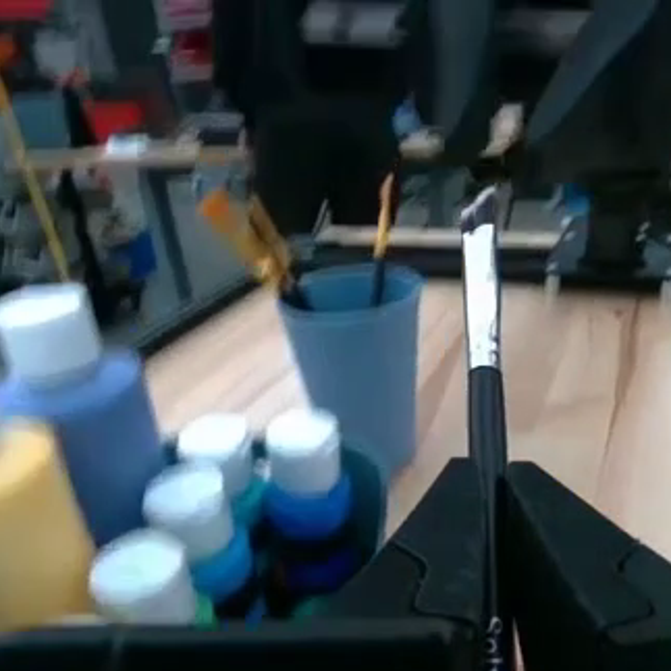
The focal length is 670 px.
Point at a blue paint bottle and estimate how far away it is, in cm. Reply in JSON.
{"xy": [310, 499], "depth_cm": 25.4}
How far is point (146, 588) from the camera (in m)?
0.188
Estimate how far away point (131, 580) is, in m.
0.189
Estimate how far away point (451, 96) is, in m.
0.166
